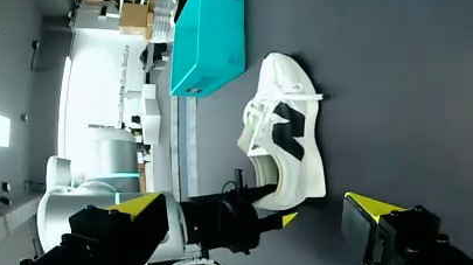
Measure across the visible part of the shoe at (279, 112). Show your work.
Actual size ≈ 27.5 cm
Opposite edges: (277, 52), (283, 209)
Apparent size = √((283 − 277)² + (209 − 52)²) = 157 px
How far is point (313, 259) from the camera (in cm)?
39.3
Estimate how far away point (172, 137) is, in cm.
155.0
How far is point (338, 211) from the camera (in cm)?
36.1
